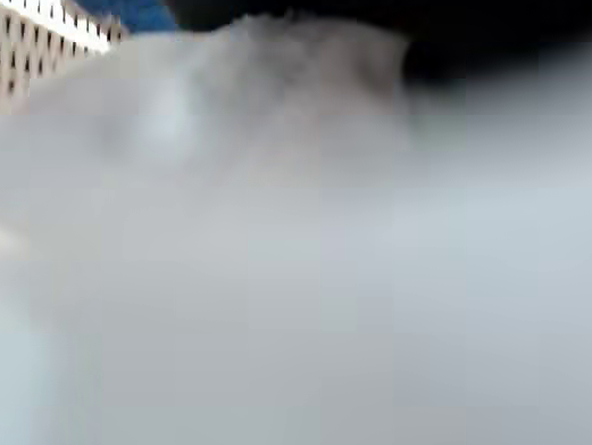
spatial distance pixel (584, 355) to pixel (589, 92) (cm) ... 6
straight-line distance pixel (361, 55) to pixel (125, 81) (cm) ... 6
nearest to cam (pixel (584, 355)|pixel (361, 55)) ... pixel (584, 355)
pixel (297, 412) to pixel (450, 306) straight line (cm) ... 4
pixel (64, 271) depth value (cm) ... 10
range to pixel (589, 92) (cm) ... 8
